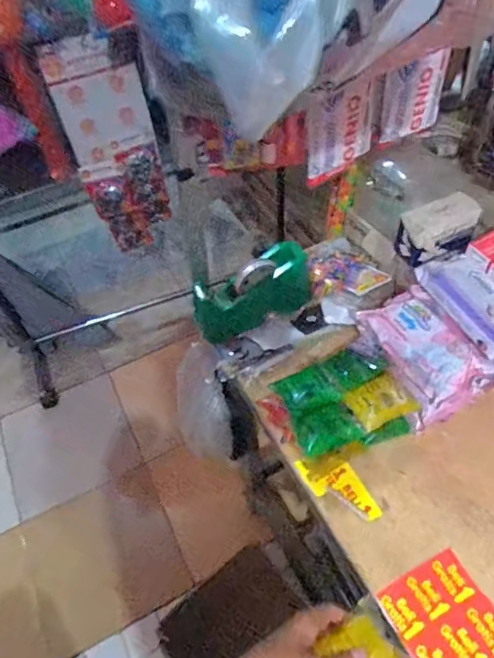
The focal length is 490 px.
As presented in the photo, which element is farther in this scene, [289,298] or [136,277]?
[136,277]

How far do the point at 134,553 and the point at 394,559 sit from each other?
1077 millimetres

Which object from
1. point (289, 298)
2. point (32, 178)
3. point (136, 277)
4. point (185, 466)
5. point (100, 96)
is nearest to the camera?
point (289, 298)

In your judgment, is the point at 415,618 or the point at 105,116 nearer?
the point at 415,618

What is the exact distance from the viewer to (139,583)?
143.5 cm

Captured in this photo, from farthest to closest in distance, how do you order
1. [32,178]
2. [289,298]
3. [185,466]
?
[32,178], [185,466], [289,298]

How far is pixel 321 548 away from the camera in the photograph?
1239 mm

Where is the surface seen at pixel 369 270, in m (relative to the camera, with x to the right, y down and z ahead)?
(0.216, -0.104, 0.859)

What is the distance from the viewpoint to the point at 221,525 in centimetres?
145.8

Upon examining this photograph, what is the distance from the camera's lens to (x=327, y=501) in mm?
665

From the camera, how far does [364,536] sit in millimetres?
635

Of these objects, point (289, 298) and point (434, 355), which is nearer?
point (434, 355)

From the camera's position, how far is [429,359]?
0.66 metres

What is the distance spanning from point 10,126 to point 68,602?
1.30 m

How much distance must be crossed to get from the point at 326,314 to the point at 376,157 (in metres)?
0.27

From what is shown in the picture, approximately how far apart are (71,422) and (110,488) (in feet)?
1.40

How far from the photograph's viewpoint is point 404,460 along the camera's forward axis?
0.69 metres

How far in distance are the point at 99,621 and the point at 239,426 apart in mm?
782

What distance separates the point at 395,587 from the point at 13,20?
3.959 ft

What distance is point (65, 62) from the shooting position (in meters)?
1.13

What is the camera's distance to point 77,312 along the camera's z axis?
217.3cm

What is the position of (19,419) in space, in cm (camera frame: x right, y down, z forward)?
(-80.2, 32.0, 172.2)

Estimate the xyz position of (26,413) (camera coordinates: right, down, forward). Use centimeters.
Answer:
(-78.2, 30.1, 173.7)
